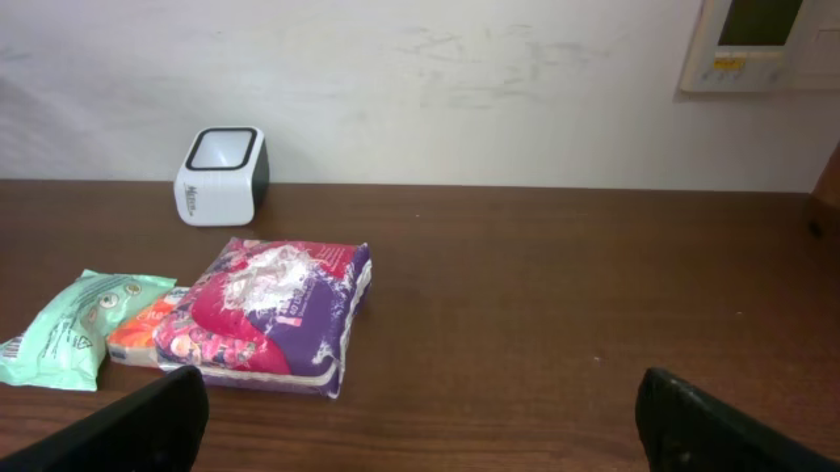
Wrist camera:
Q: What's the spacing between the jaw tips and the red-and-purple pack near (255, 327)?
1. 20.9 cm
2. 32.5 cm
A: 1.
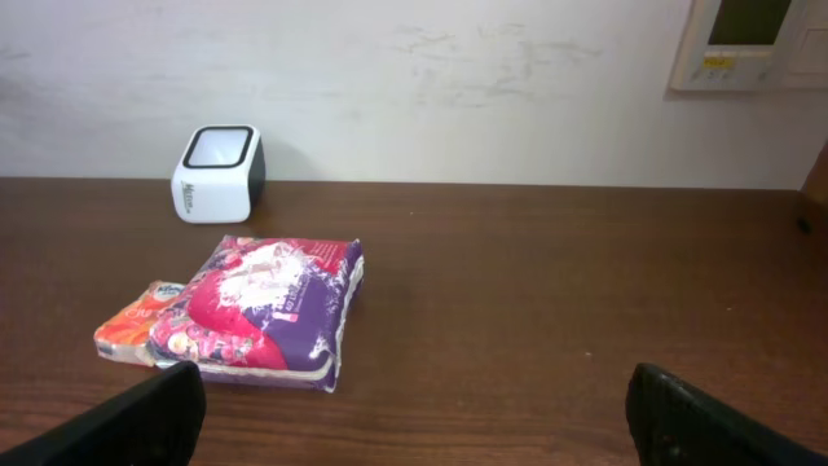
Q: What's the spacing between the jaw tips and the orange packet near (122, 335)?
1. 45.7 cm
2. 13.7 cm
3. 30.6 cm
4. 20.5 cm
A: 3.
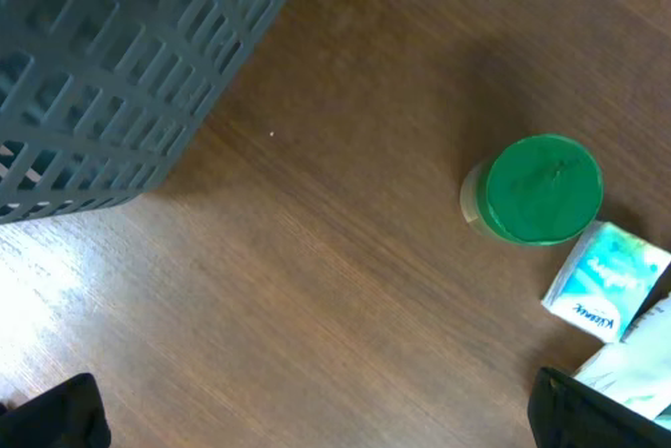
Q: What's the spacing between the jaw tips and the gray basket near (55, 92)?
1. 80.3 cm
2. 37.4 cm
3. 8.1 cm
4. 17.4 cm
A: 4.
